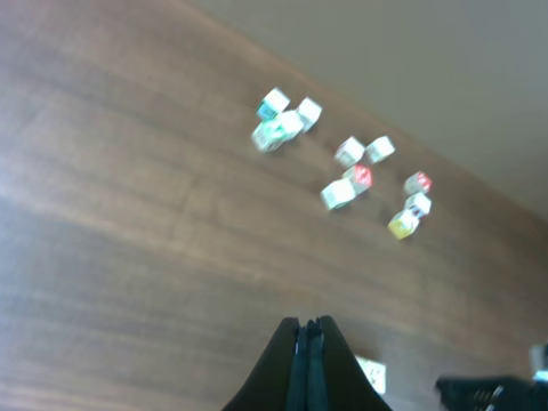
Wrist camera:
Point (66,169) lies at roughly 37.6 cm from the camera.
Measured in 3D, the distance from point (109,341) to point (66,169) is 16.9 cm.
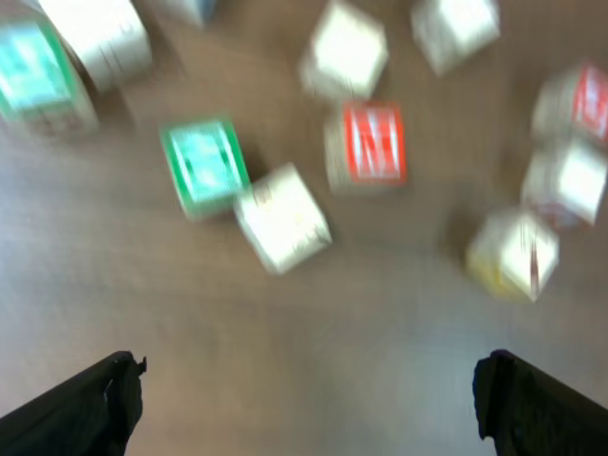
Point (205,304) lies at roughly 19.8 cm from the camera.
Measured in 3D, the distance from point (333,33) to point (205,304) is 14.4 cm.
